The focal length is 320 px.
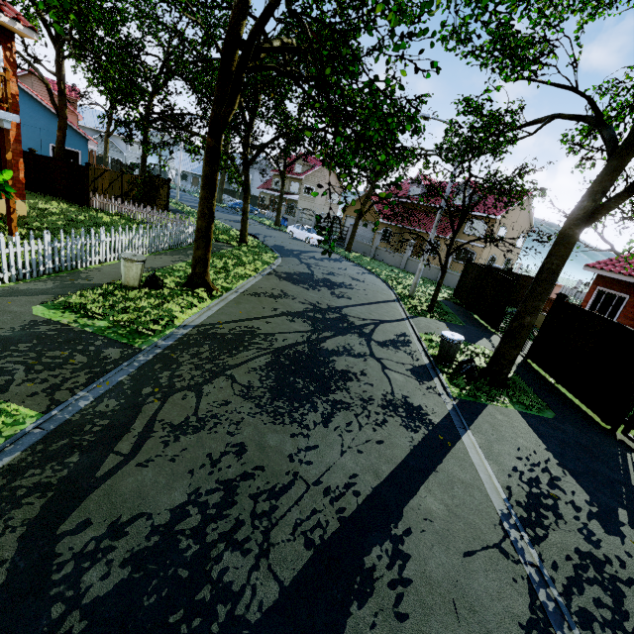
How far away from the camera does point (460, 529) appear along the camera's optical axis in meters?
4.41

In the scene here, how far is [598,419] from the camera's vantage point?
8.51 metres

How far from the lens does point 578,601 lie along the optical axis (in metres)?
3.84

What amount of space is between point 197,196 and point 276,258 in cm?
4089

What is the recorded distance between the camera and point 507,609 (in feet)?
11.7

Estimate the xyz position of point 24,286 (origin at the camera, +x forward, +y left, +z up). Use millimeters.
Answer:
(7820, 7222, 745)

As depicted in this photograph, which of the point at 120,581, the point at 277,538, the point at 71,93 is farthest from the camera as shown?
the point at 71,93

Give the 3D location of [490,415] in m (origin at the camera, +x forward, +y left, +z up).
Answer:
(7.51, -4.12, -2.33)

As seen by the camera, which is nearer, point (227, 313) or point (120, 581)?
point (120, 581)

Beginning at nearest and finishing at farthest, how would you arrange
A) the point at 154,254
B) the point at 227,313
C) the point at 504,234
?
the point at 227,313
the point at 154,254
the point at 504,234

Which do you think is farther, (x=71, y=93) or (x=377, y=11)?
(x=71, y=93)

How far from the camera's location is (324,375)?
7457 mm

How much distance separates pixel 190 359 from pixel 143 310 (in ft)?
8.61

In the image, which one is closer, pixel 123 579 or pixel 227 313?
pixel 123 579

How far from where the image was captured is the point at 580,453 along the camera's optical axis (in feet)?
22.2

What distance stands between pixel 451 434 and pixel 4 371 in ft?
26.3

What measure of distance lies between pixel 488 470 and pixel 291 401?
3812 mm

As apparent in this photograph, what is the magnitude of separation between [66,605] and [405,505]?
3.90 m

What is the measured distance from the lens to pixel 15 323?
630 centimetres

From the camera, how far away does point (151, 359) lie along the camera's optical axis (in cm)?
650

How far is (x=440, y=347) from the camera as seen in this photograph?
32.1 ft

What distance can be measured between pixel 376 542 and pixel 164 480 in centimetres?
278

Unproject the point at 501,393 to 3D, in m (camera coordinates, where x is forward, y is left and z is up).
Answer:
(8.70, -5.07, -2.11)
